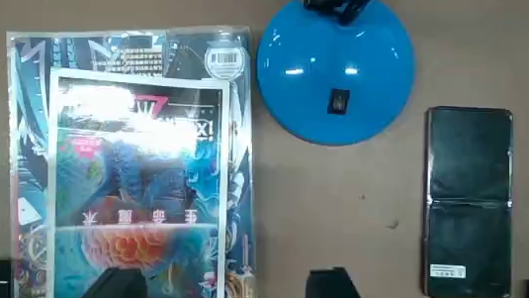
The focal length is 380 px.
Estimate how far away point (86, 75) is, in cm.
30.0
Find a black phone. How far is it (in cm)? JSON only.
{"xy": [467, 264], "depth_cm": 33.1}
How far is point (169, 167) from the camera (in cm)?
32.2
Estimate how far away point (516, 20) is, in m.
0.34
